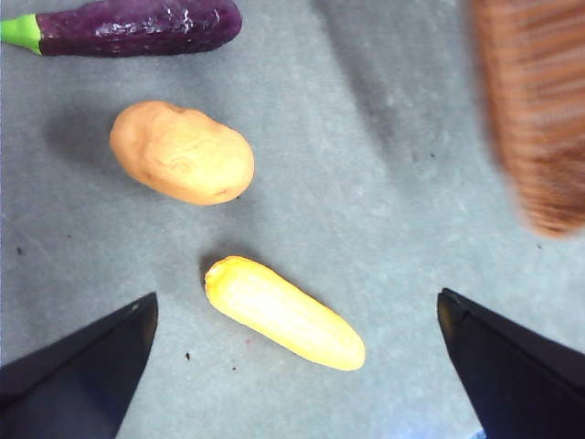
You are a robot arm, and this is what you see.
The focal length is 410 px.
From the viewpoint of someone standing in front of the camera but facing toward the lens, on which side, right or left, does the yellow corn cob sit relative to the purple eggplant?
left
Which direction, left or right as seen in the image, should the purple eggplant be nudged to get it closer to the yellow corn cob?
right
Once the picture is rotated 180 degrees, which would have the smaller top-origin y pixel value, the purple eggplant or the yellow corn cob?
the yellow corn cob
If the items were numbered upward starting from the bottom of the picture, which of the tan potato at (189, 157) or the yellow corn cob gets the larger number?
the tan potato
